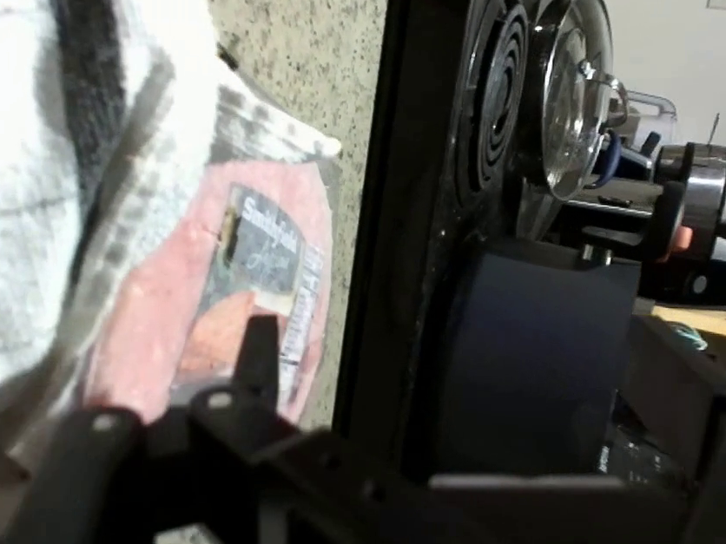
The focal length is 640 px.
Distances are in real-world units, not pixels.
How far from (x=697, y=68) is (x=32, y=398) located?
197.4 cm

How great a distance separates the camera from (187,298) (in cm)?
22.3

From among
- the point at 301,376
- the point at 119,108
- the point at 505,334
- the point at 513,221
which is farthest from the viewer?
the point at 513,221

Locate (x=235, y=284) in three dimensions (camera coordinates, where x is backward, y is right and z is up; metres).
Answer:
(-0.255, -0.051, -0.005)

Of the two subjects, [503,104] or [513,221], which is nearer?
[503,104]

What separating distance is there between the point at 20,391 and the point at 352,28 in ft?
0.899

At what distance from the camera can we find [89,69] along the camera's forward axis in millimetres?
126

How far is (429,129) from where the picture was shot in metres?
0.416

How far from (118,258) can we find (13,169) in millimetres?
39

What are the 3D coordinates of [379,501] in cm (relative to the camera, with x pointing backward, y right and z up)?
(-8.4, 0.2, -3.0)

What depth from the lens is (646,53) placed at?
5.923ft

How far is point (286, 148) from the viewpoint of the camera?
8.12 inches

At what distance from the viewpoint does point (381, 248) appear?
444 mm

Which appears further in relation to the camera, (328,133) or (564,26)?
(564,26)

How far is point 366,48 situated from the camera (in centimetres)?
38.8

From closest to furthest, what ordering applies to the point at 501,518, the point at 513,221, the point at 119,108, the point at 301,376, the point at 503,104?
1. the point at 501,518
2. the point at 119,108
3. the point at 301,376
4. the point at 503,104
5. the point at 513,221

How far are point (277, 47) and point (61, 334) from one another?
0.601 ft

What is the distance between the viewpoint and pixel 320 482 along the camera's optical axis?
0.286 feet

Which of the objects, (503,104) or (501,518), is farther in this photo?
(503,104)

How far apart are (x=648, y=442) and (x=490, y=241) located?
484 mm

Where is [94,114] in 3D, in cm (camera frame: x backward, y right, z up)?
(-13.0, -5.6, 3.3)

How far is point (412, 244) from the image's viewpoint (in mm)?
436

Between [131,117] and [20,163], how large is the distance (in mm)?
24
